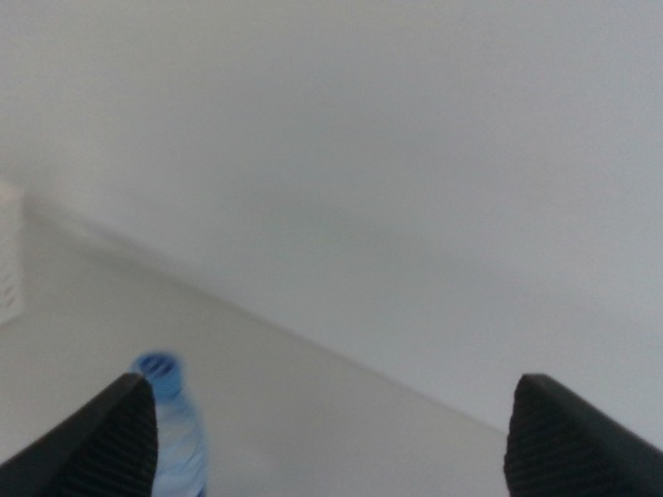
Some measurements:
**Question:** For alignment with the bottle, how much vertical motion in the tool frame does the gripper need?
**Answer:** 199 mm down.

**Question:** Give me the side offset to the bottle, measured from the fingertips.
**Answer:** 83 mm to the left.

**Question:** If we only count the gripper's forward direction, how far is the bottle from the fingertips?
**Answer:** 218 mm.

